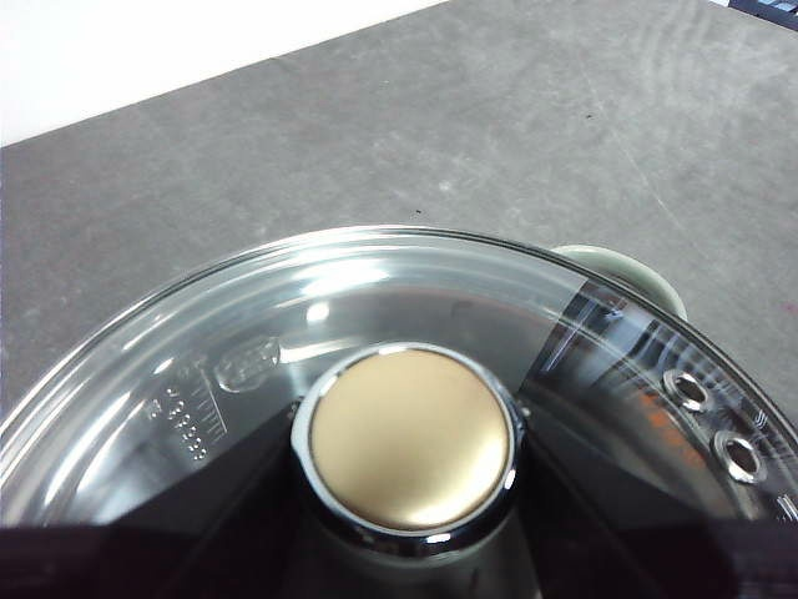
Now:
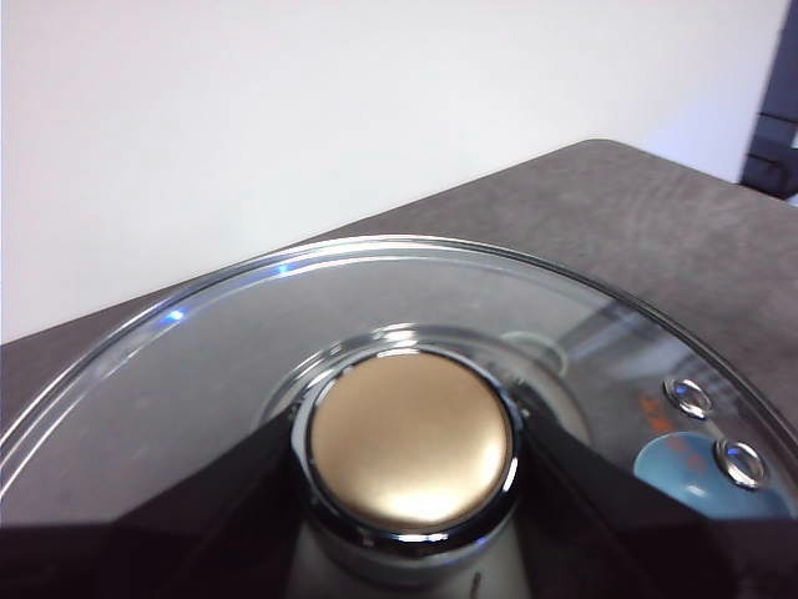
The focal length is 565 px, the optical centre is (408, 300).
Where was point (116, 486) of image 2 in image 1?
out of view
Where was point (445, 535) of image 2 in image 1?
moved
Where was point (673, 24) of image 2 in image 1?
out of view
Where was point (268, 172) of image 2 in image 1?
out of view
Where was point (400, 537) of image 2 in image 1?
moved
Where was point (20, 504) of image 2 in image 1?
out of view
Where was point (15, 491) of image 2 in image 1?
out of view
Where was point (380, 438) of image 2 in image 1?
moved
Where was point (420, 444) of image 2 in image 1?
moved
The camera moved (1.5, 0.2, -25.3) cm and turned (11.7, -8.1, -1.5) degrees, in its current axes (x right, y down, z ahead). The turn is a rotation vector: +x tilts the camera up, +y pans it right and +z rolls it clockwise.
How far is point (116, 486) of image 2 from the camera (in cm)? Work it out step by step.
In image 1: out of view, so can't triangulate
Depth by eye ≈ 16.1 cm
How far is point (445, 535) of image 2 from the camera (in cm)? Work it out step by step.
In image 1: it moved, so can't triangulate
Depth by eye ≈ 8.4 cm
